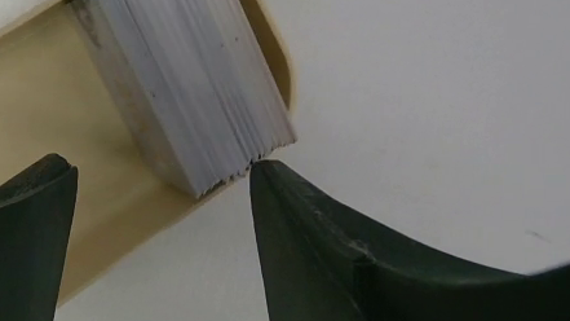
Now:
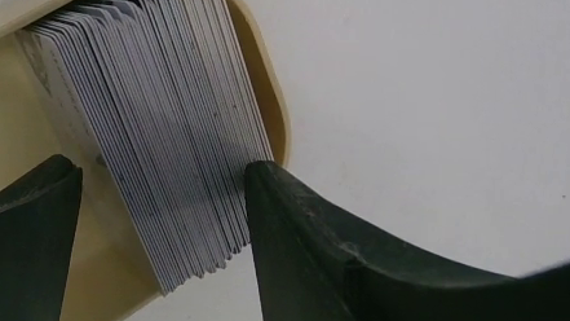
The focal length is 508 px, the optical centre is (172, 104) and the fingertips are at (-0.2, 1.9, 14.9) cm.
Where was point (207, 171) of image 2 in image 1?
[223, 95]
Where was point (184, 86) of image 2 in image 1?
[196, 27]
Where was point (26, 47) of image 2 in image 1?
[79, 12]
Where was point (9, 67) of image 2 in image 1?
[67, 31]
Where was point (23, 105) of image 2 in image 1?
[79, 62]
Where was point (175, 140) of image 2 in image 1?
[196, 74]
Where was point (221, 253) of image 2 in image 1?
[241, 163]
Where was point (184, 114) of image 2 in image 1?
[200, 52]
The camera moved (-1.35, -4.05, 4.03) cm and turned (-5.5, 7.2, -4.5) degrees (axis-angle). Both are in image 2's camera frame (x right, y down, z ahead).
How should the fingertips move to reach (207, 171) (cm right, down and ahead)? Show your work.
Same point in image 1: (223, 95)
Lens distortion: small
Corrected for the turn = (223, 95) rotated by (5.5, -7.2, 4.5) degrees = (162, 48)
Shift in y = 48 - 171 = -123 px
Pixels from centre = 48 - 104 = -56 px
Depth = (focal length * move down - pixels from centre * move ahead) / shift = (508 * (-4.05) - (-56) * 4.03) / (-123) = (-2057.4 - (-225.68)) / (-123) = -1831.72 / (-123) = 14.9 cm
Right of the camera = (x - centre x) * depth / focal length = (207 - 172) * 14.9 / 508 = 1.0 cm
Down from the camera = (y - centre y) * depth / focal length = (171 - 104) * 14.9 / 508 = 2.0 cm
From the fingertips = (right, down, depth) - fingertips = (1.0, 2.0, 14.9) - (-0.2, 1.9, 14.9) = (1.2, 0.1, 0.0) cm
Is that point where the fingertips would close? yes
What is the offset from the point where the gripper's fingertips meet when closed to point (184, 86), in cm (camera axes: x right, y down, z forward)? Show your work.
Same point in image 1: (196, 27)
Lens distortion: small
Corrected for the turn = (196, 27) rotated by (5.5, -7.2, 4.5) degrees = (140, -24)
Shift in y = -24 - 86 = -110 px
Pixels from centre = -24 - 104 = -128 px
Depth = (focal length * move down - pixels from centre * move ahead) / shift = (508 * (-4.05) - (-128) * 4.03) / (-110) = (-2057.4 - (-515.84)) / (-110) = -1541.56 / (-110) = 14.0 cm
Right of the camera = (x - centre x) * depth / focal length = (184 - 172) * 14.0 / 508 = 0.3 cm
Down from the camera = (y - centre y) * depth / focal length = (86 - 104) * 14.0 / 508 = -0.5 cm
From the fingertips = (right, down, depth) - fingertips = (0.3, -0.5, 14.0) - (-0.2, 1.9, 14.9) = (0.5, -2.4, -0.9) cm
Is that point where the fingertips would close? no
